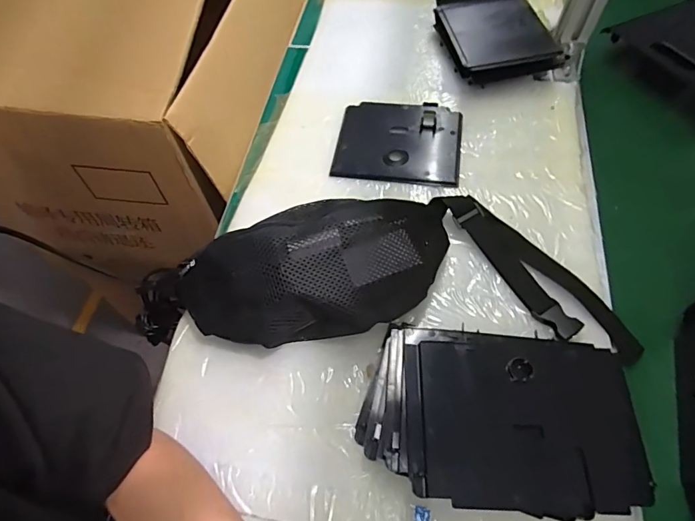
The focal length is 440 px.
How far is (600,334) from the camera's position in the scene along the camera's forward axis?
419mm

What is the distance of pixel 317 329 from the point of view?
41.4 centimetres

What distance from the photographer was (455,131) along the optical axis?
56.5 centimetres

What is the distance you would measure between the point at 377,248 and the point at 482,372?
0.142 m

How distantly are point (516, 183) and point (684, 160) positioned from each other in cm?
24.9

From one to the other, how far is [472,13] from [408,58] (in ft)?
0.373

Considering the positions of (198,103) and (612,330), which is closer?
(612,330)

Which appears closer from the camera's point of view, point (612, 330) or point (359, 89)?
point (612, 330)

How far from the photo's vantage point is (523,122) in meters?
0.573

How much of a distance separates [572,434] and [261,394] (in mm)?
267

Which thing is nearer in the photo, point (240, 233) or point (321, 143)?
point (240, 233)

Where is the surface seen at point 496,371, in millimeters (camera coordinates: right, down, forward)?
(125, 94, 370)

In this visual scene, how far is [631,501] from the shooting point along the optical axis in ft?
1.070

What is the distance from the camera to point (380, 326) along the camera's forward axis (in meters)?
0.439

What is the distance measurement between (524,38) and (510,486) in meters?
0.573

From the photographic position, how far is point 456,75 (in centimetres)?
62.9

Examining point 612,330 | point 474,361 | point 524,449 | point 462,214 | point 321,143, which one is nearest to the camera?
point 524,449

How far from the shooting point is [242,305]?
1.292 feet

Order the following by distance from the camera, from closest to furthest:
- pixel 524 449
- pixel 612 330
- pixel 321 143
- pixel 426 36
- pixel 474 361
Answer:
pixel 524 449 < pixel 474 361 < pixel 612 330 < pixel 321 143 < pixel 426 36

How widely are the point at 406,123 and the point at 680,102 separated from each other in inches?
14.91

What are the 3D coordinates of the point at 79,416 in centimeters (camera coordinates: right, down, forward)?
(-17.5, 10.2, 28.3)

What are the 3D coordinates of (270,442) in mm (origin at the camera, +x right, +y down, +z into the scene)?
(-69, 163, 391)

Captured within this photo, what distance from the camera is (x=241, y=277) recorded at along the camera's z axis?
1.294ft
